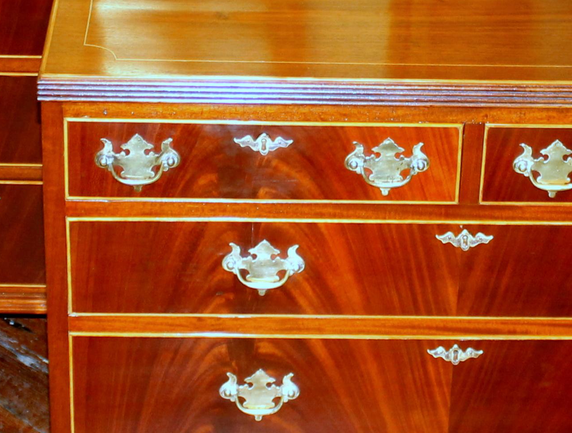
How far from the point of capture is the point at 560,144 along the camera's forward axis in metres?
2.22

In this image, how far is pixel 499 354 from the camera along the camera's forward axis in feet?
7.75

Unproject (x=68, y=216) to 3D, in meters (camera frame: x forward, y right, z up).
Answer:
(2.25, -0.28, 0.00)

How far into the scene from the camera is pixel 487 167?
2234 mm

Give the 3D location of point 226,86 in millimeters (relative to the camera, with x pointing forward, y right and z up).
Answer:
(2159, -75, 164)

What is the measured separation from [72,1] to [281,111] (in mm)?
362

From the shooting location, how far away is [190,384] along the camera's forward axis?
2366mm

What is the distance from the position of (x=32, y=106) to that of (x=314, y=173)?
34.3 inches

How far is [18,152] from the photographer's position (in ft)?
9.82

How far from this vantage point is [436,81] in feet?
7.12

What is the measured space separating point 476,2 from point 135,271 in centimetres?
60

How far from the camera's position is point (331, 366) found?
7.74 ft

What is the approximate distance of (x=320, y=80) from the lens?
2.16 meters

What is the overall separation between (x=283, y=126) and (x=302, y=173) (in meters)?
0.07

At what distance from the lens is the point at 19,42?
9.54ft

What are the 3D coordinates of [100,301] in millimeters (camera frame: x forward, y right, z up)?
(2309, -250, -115)

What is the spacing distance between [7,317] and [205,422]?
3.76 ft

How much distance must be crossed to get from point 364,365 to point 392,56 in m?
0.43
